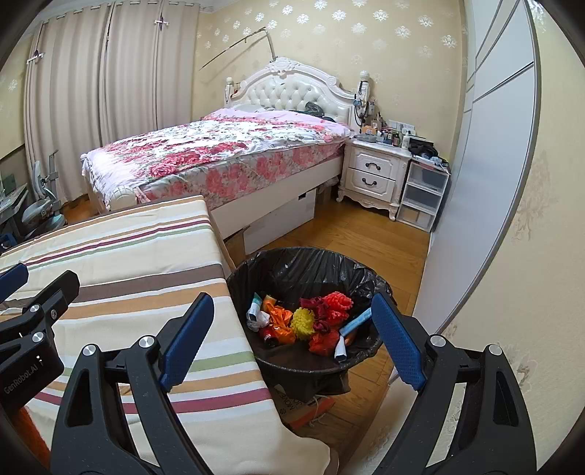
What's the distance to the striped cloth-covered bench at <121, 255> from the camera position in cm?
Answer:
approx. 28.6 cm
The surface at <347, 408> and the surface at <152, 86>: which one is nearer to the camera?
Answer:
the surface at <347, 408>
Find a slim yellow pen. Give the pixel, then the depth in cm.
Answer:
I can't see the slim yellow pen here.
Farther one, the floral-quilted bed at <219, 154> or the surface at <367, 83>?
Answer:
the surface at <367, 83>
